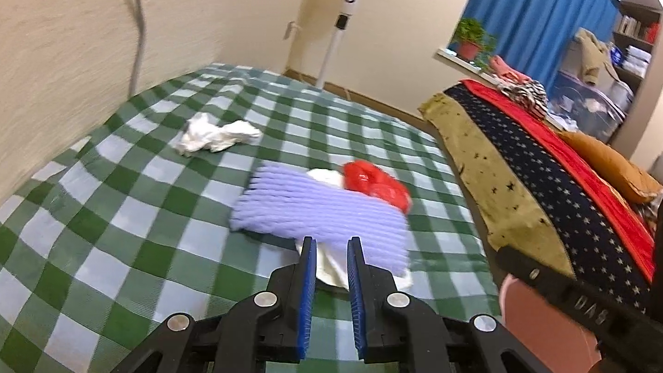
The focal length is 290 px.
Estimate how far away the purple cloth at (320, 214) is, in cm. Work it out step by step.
Real size ~ 14.1 cm
Endpoints: (243, 193), (407, 238)
Apparent size = sqrt((407 - 243)**2 + (238 - 193)**2) = 170 px
Depth = focal length * real size / apparent size = 290 * 14.1 / 170 = 24.1 cm
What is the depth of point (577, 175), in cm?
39.7
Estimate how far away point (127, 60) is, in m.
0.249
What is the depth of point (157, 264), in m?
0.160
